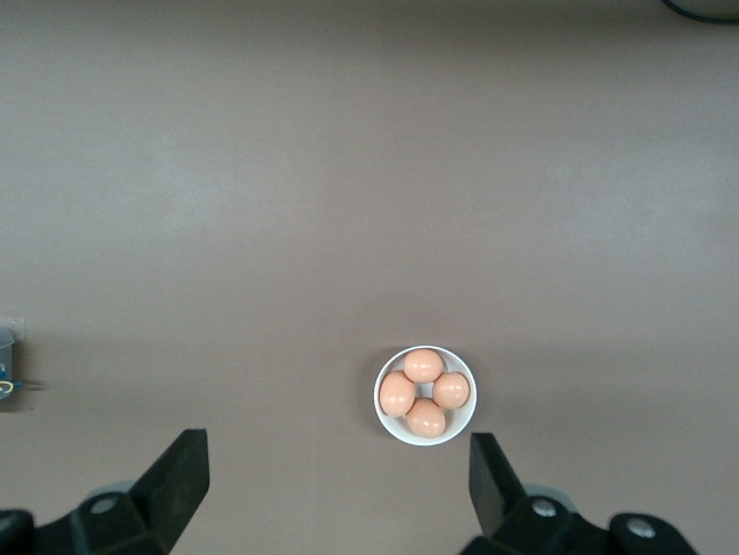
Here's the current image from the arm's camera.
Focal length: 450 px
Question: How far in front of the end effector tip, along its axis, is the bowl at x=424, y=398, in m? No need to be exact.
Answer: 0.36 meters

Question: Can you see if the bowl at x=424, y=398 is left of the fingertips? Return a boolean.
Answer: false

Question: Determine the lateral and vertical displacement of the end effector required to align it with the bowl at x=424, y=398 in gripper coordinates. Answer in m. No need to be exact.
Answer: right: 0.08 meters, then down: 0.13 meters

